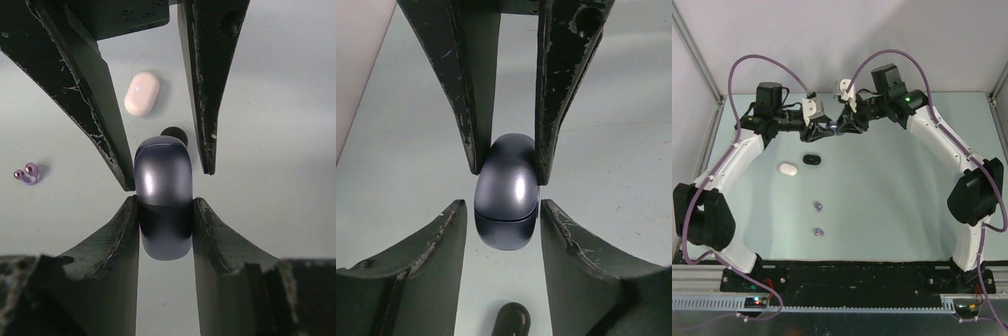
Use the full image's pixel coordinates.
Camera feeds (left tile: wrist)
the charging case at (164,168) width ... 2.5 cm.
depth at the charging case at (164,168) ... 13.2 cm.
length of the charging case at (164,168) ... 6.0 cm.
